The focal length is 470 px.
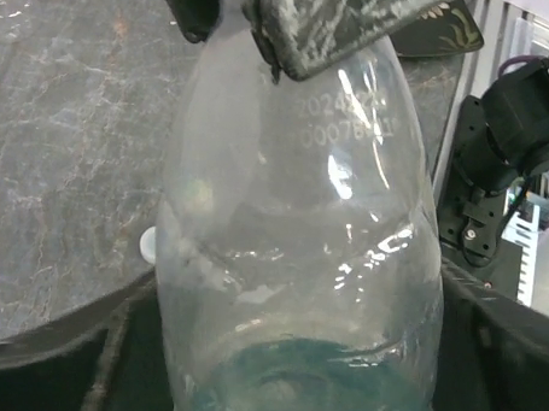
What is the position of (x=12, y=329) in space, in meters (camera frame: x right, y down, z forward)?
(-0.196, 0.093, 0.368)

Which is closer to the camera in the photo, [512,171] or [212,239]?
[212,239]

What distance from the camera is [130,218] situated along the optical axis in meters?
0.420

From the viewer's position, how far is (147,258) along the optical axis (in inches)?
15.91

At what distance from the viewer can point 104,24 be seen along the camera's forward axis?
1.645ft

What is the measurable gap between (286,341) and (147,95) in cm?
42.6

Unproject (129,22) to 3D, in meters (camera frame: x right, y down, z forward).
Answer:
(-0.153, -0.194, 0.508)

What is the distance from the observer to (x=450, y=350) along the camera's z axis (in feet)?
0.362

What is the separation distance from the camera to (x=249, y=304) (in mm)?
91

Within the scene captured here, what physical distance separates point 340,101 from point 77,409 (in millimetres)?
64

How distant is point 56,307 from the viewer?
0.380 meters

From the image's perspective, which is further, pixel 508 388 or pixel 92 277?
pixel 92 277

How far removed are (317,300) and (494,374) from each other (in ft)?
0.116

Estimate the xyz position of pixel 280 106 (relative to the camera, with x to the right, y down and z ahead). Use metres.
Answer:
(0.001, -0.016, 0.078)

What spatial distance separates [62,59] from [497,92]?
16.23 inches

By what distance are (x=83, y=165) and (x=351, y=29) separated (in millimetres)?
410

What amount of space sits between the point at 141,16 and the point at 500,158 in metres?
0.399

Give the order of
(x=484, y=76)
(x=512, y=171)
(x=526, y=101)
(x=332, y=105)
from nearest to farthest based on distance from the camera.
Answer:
1. (x=332, y=105)
2. (x=526, y=101)
3. (x=512, y=171)
4. (x=484, y=76)

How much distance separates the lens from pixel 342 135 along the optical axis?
8.1cm

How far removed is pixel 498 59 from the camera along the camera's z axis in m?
0.596

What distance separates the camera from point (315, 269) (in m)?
0.089

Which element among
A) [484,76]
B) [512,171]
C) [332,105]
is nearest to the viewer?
[332,105]
